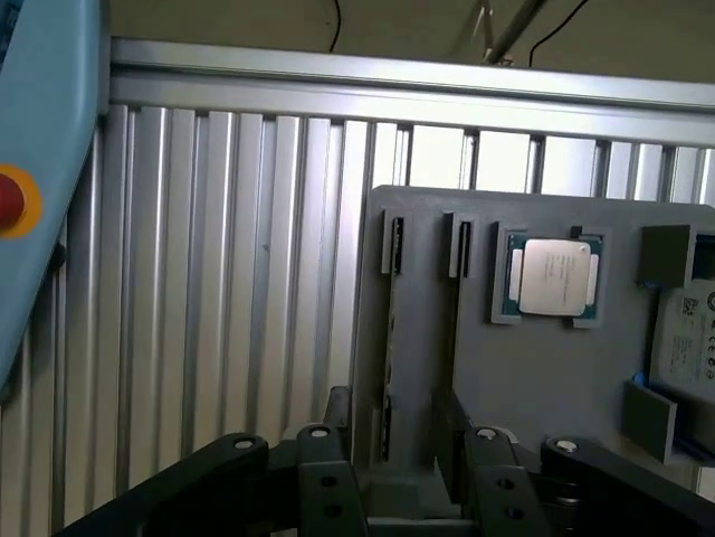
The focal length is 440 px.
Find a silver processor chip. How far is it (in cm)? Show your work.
Location: (554, 265)
Endpoints: (552, 314), (558, 239)
Apparent size = √((558 − 552)² + (314 − 239)²) = 75 px
Actual size ≈ 4.2 cm
Depth = focal length × actual size ÷ apparent size = 440 × 4.2 ÷ 75 = 24.6 cm
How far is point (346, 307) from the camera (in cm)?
26.7
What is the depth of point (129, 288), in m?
0.267
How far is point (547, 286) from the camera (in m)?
0.245
